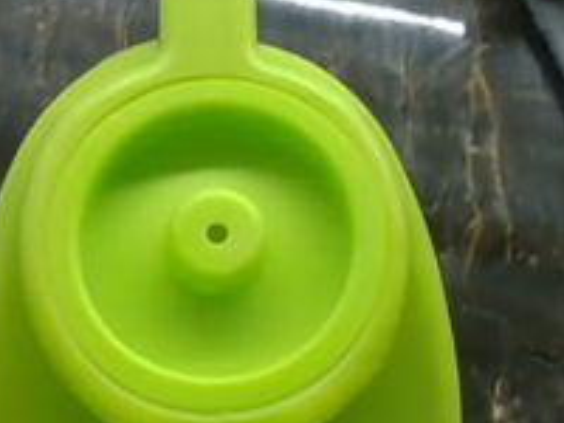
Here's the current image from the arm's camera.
- Checking: how far is point x=517, y=277 from my camera right now? Answer in a sentence.
- Point x=517, y=277 sits about 631mm away.
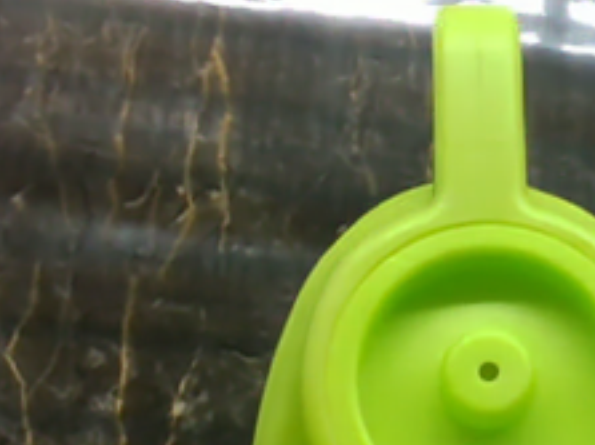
- Checking: how far is point x=406, y=107 from my camera right now? Answer in a sentence.
- Point x=406, y=107 sits about 605mm away.
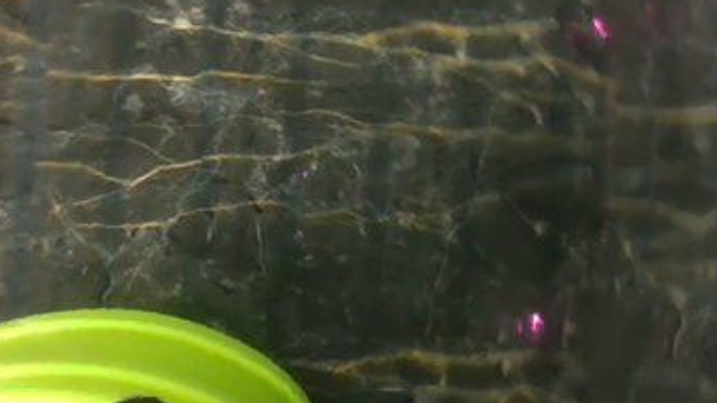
- Checking: how far is point x=540, y=51 from my camera right now? Answer in a sentence.
- Point x=540, y=51 sits about 461mm away.
